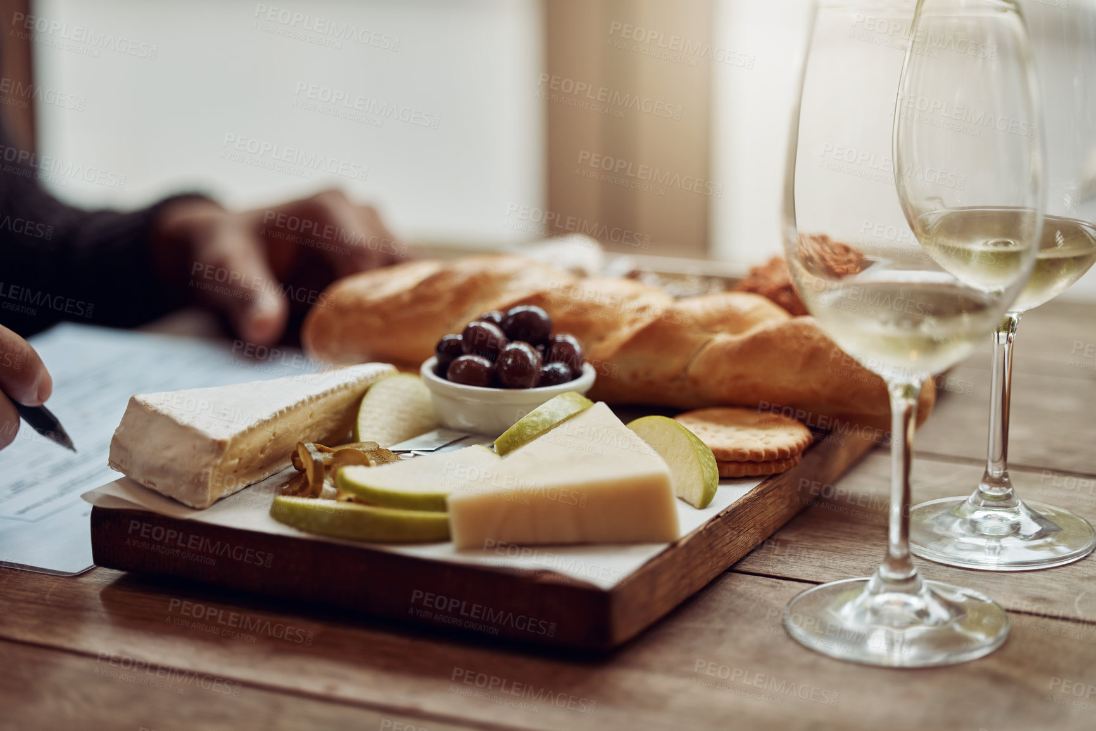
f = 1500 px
Which one is deeper in the image, the baguette at (613,339) or the cheese platter at (492,454)?
=> The baguette
9.3 cm of clearance, enough for the baguette at (613,339)? (Y/N)
=> Y
What's the overall length of the white ceramic bowl at (491,401)?
=> 7.2 cm
Which of these two is further from the camera: the white ceramic bowl at (491,401), the white parchment paper at (500,556)?
=> The white ceramic bowl
what length is the green apple slice at (361,519)
=> 6.8 cm
Checking: how far is the baguette at (613,339) from the white parchment paper at (500,556)?
=> 24.4 cm
